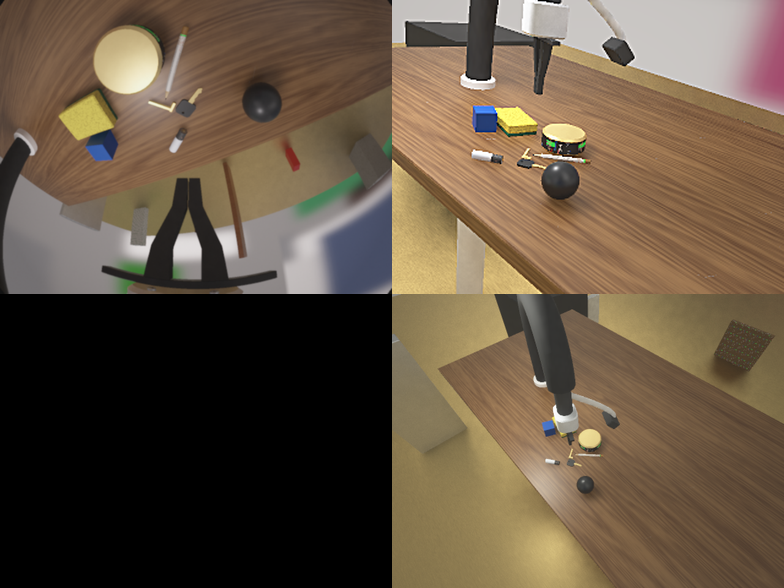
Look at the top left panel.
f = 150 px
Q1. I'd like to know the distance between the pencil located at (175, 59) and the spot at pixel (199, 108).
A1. approx. 8.5 cm

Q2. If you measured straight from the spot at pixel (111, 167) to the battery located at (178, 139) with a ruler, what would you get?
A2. approx. 19.8 cm

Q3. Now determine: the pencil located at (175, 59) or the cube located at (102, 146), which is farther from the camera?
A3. the cube

